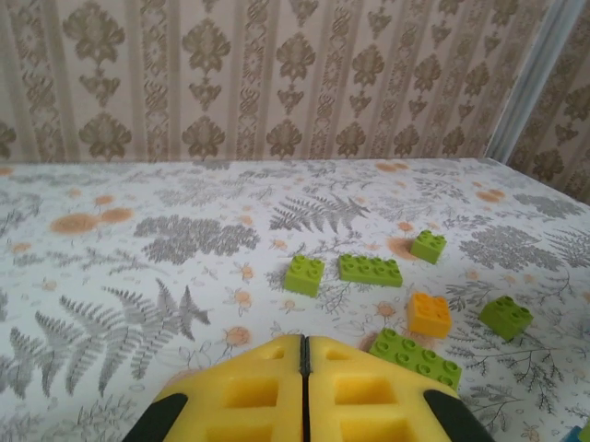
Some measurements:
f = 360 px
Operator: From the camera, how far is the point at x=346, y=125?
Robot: ~26.7 in
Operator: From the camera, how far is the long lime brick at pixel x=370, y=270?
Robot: ~14.2 in
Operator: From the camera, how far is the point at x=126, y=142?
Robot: ~21.1 in
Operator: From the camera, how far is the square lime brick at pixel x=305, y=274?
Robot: ~13.0 in
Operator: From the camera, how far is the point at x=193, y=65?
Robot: ~20.4 in
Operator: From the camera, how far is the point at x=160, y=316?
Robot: ~11.2 in
